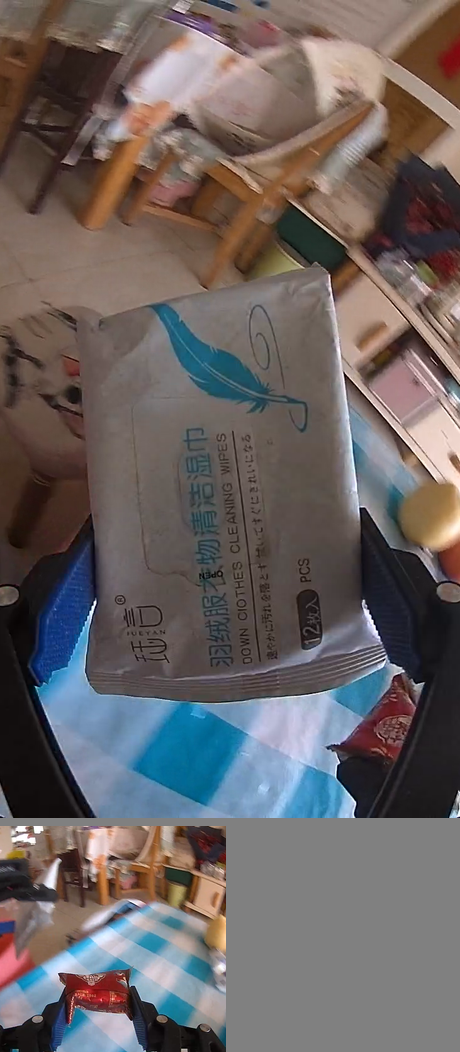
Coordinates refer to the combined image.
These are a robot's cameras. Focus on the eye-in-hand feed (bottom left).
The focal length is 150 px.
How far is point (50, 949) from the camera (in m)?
1.034
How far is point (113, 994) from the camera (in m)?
0.103
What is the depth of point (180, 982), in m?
0.218
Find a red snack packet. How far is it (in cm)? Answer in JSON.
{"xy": [96, 993], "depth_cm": 10.4}
